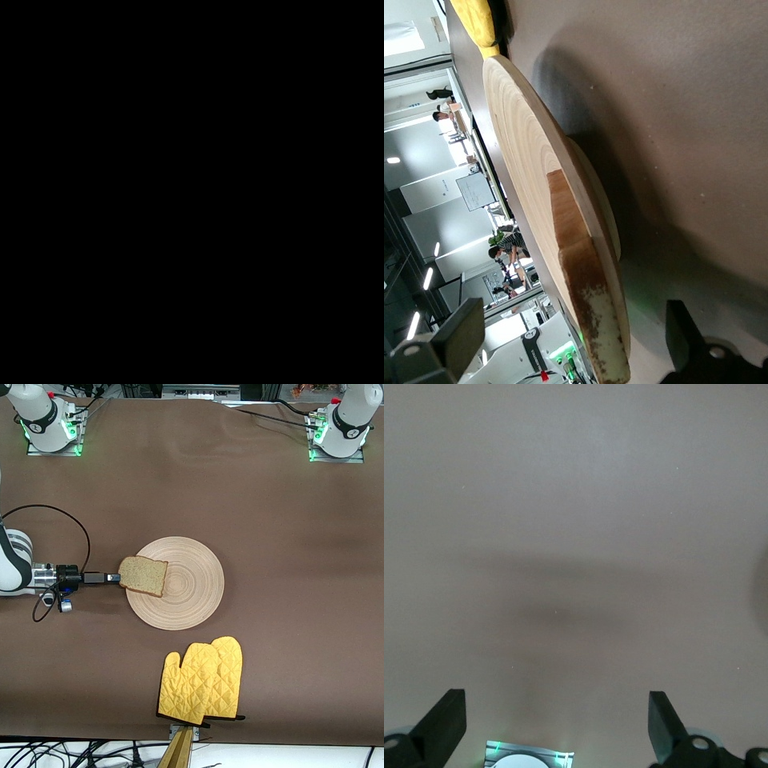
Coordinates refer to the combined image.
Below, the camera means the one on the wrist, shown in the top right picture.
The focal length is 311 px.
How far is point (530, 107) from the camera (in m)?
0.173
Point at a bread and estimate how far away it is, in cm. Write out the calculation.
Location: (585, 304)
Edge pixels: (566, 283), (603, 272)
Span in the image = sqrt((603 - 566)^2 + (283 - 272)^2) = 39 px
Actual span ≈ 1.8 cm
Distance = focal length * actual span / span in the image = 311 * 1.8 / 39 = 14.4 cm
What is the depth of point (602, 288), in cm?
14.8
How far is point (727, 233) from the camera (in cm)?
13.2
